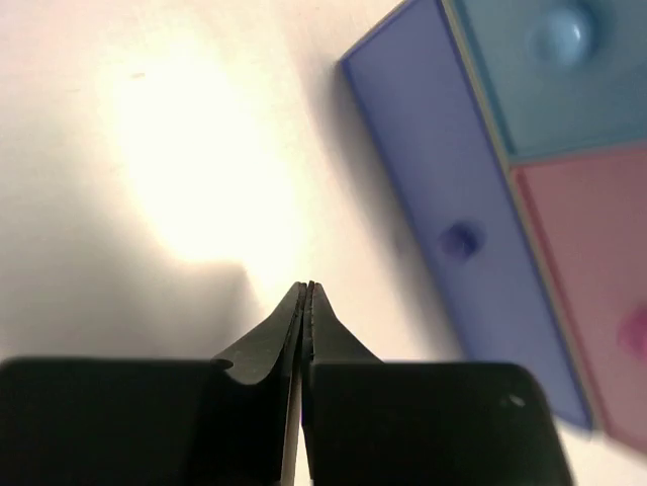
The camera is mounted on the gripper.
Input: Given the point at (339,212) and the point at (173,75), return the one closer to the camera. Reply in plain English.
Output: That would be the point at (173,75).
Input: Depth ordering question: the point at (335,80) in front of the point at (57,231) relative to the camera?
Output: No.
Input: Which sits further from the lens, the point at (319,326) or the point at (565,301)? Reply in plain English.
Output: The point at (565,301) is deeper.
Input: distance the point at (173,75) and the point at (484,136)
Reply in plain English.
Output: Around 14.4 cm.
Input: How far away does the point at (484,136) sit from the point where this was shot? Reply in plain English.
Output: Around 16.5 cm.
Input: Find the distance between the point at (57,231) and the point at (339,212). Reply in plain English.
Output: Roughly 13.5 cm.
